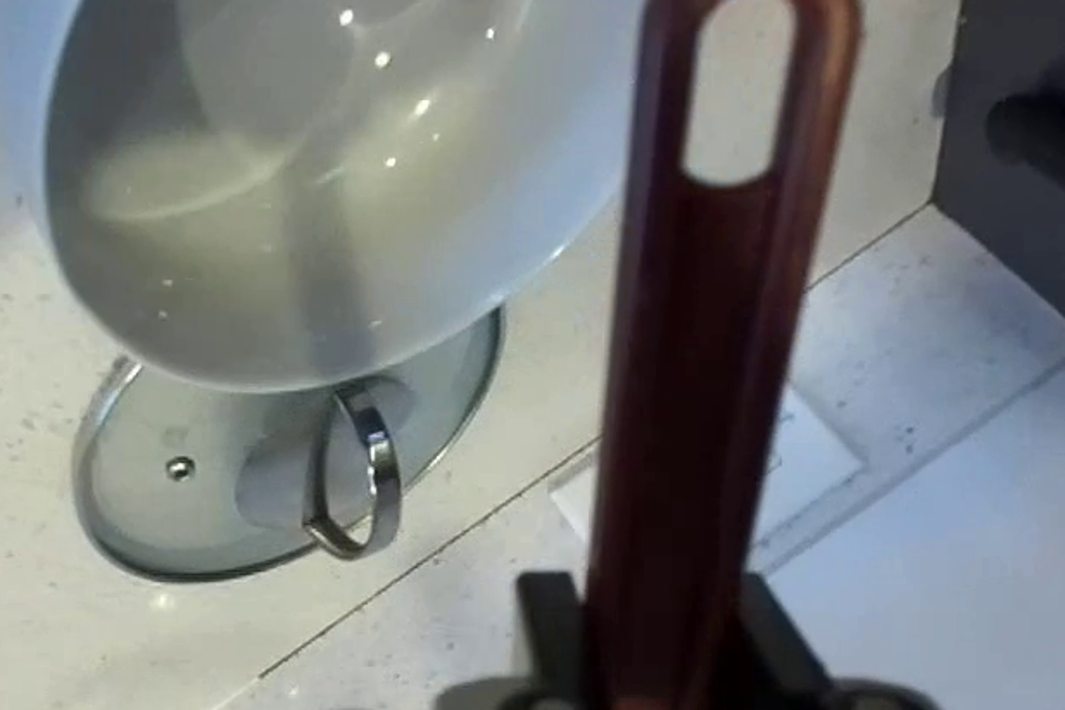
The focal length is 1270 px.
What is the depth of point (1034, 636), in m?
0.549
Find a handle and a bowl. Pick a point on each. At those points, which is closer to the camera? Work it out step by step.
Handle: pixel (715, 292), depth ≈ 12.2 cm
Bowl: pixel (328, 204), depth ≈ 37.3 cm
Compare the depths: 12.2 < 37.3
Answer: handle
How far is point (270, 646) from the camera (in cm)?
60.4
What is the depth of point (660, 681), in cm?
14.6
